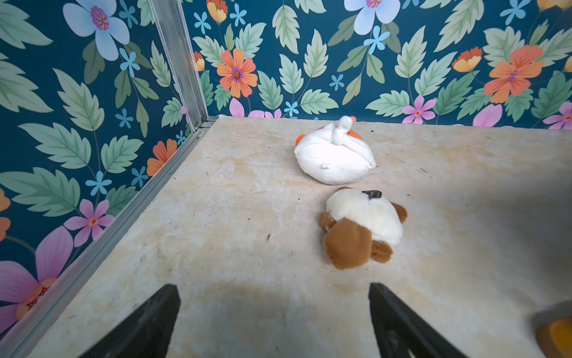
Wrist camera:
**To reach the plush toy @ (334, 155), how far do I go left or right, up or down, forward or back (m)? A rough figure will do. Tell me briefly.**
Should be 0.07 meters right, 0.01 meters up and 0.16 meters forward.

**How far across, left or right, is the brown-and-white dog plush from the jaws (m)? A rough figure will do. Tell me briefly.**
0.08 meters right, roughly.

**Tool tip moves 0.04 meters along its heading. Still short of the brown-and-white dog plush afterwards? (Y/N)**
Y

